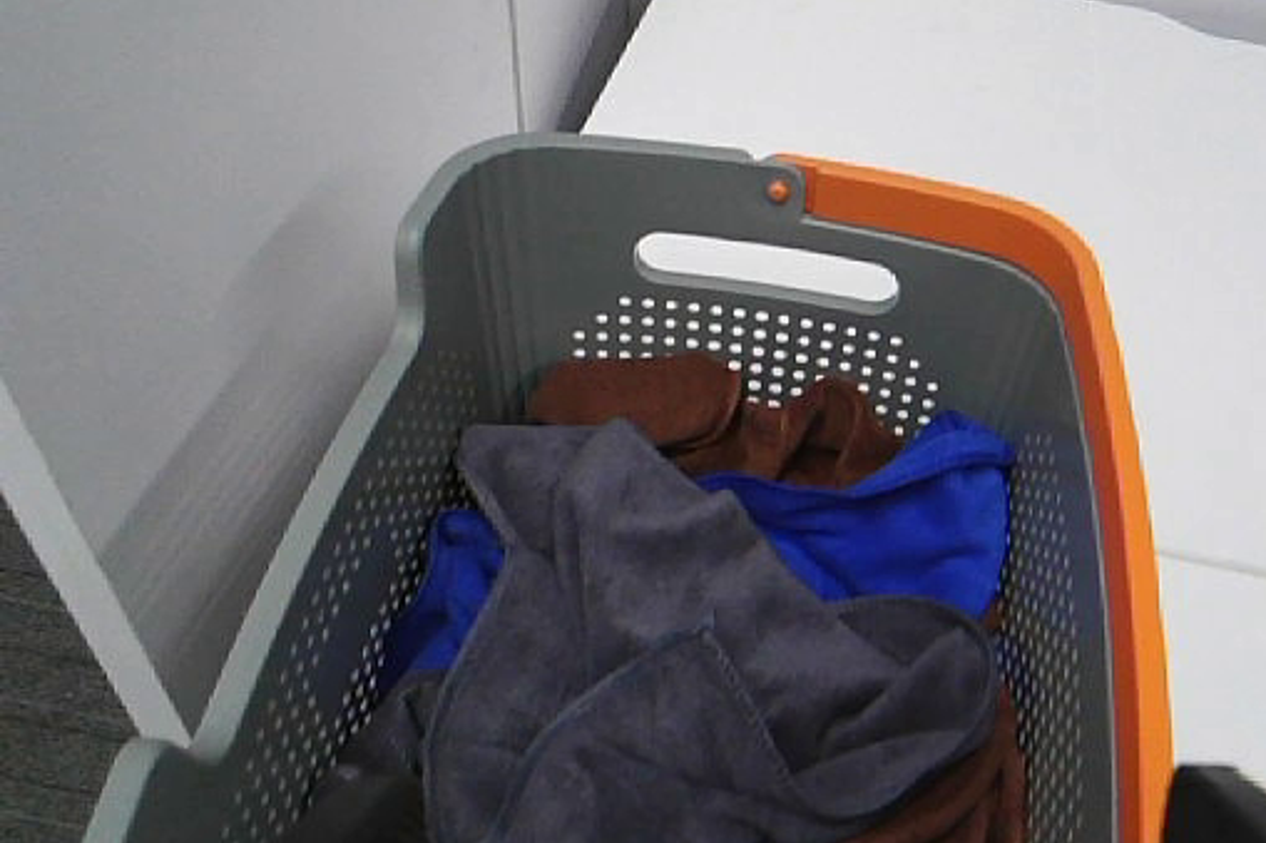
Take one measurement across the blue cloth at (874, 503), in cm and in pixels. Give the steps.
True size ≈ 13.5 cm
Endpoints: (701, 486), (1006, 517)
Size in the image = √((1006 − 701)² + (517 − 486)²) = 307 px
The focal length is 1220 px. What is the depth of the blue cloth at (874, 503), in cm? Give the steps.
Distance = focal length × true size ÷ size in the image = 1220 × 13.5 ÷ 307 = 53.6 cm
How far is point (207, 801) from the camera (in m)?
0.339
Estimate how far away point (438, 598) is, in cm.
49.6
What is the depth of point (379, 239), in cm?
62.6
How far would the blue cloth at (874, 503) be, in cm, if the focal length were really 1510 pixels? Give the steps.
Distance = focal length × true size ÷ size in the image = 1510 × 13.5 ÷ 307 = 66.4 cm
